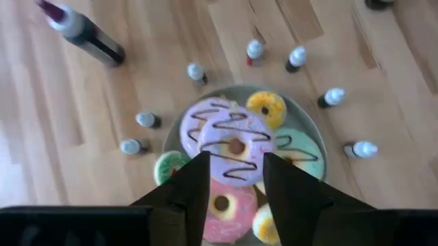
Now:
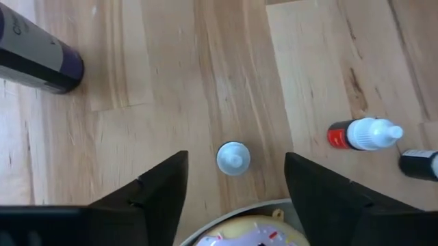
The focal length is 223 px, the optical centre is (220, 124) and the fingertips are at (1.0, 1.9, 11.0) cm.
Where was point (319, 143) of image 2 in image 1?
[244, 66]
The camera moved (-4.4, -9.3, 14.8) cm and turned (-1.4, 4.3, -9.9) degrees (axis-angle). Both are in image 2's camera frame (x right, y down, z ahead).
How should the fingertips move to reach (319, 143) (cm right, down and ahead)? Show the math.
In image 1: (244, 66)
Lens distortion: small
With the camera's turn undone = (244, 66) rotated by (1.4, -4.3, 9.9) degrees = (237, 64)
Parallax in x = 237 - 319 = -82 px
Pixels from centre = 237 - 220 = 17 px
Depth = (focal length × move right - pixels from centre × move ahead) / parallax = (223 × (-4.4) - 17 × 14.8) / (-82) = (-981.2 - 251.6) / (-82) = -1232.8 / (-82) = 15.0 cm
Right of the camera = (x - centre x) × depth / focal length = (319 - 220) × 15.0 / 223 = 6.7 cm
Down from the camera = (y - centre y) × depth / focal length = (143 - 124) × 15.0 / 223 = 1.3 cm
From the fingertips = (right, down, depth) - fingertips = (6.7, 1.3, 15.0) - (1.0, 1.9, 11.0) = (5.7, -0.6, 4.0) cm
Would closing now pinch that exact spot? no
